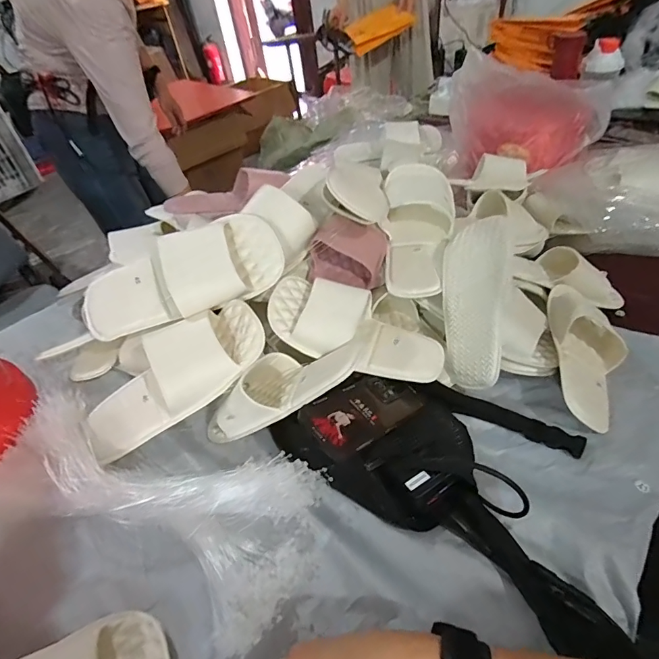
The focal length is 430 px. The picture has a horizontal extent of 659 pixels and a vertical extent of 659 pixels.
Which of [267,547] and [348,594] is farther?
[267,547]

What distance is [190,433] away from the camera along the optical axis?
563mm

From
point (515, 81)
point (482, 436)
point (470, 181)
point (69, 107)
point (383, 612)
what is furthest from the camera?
point (69, 107)

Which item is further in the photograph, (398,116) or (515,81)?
(398,116)

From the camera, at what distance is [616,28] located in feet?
4.418

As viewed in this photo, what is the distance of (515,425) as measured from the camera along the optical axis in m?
0.507

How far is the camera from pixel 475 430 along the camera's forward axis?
19.76 inches

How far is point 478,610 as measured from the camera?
1.182ft

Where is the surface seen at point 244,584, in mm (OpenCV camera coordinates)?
(-78, 239, 393)

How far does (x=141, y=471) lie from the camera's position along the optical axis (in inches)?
20.16

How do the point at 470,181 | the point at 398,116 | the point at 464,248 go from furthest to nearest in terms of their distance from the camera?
the point at 398,116, the point at 470,181, the point at 464,248

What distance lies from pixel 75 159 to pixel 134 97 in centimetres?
26.7

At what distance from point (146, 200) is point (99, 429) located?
3.264ft

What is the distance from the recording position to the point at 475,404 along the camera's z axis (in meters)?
0.533

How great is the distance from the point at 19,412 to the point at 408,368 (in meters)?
0.509

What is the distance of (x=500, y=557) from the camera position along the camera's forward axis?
38.7 centimetres

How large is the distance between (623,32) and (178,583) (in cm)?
190.9

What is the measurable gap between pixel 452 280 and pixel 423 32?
1946 mm

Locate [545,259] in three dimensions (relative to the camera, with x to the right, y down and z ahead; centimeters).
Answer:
(35.2, -11.1, 68.2)

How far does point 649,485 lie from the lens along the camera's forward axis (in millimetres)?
428

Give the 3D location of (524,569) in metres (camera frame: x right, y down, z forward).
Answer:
(0.183, 0.225, 0.374)

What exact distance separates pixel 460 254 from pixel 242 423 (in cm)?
35.1
